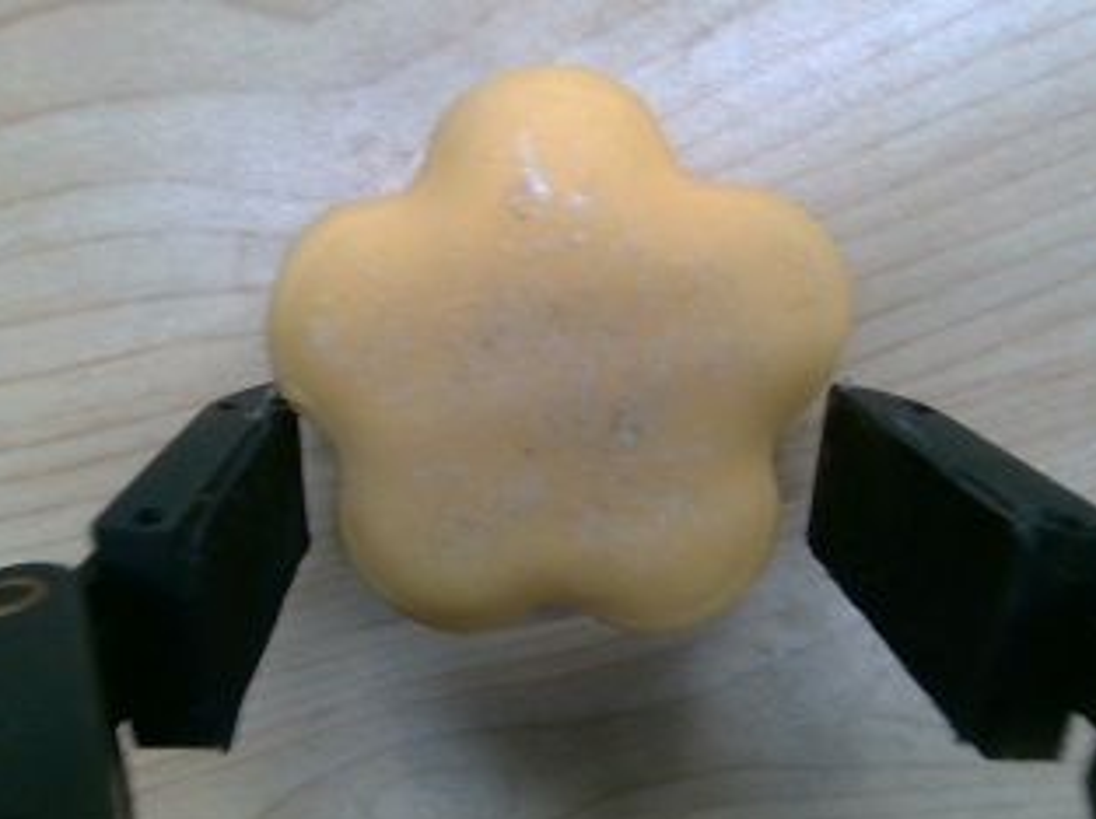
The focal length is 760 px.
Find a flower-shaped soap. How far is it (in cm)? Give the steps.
Position in the image: (558, 323)
Edge pixels: (323, 217), (774, 530)
Size in pixels = sqrt((774 - 323)^2 + (530 - 217)^2) = 549 px
Real size ≈ 5.6 cm
Distance from the camera = focal length * real size / size in pixels = 760 * 5.6 / 549 = 7.8 cm
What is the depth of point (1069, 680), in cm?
6.5
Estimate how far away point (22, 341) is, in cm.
11.7
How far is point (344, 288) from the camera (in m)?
0.082
